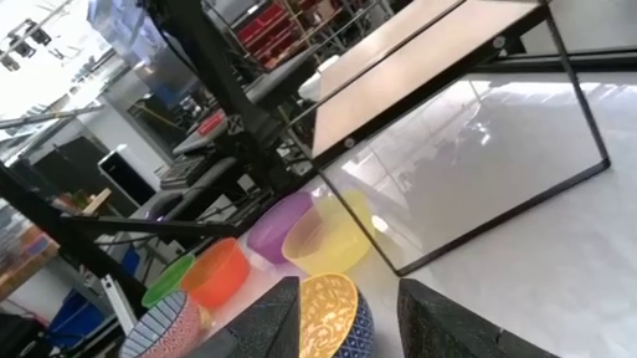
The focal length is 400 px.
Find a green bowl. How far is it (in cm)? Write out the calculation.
Pixel: (171, 275)
Edges: (144, 306), (194, 257)
Size in pixels = √((194 − 144)² + (306 − 257)²) = 70 px
True size ≈ 12.4 cm
Depth = focal length × true size ÷ size in pixels = 400 × 12.4 ÷ 70 = 70.9 cm
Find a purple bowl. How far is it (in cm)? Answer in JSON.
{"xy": [276, 223], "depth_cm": 64.0}
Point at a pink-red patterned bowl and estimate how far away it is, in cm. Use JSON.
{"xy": [163, 337], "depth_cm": 53.1}
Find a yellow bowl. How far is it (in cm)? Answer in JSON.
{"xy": [325, 244], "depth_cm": 50.5}
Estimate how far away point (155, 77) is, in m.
1.874
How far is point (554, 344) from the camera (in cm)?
27.6
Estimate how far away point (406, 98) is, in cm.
33.4
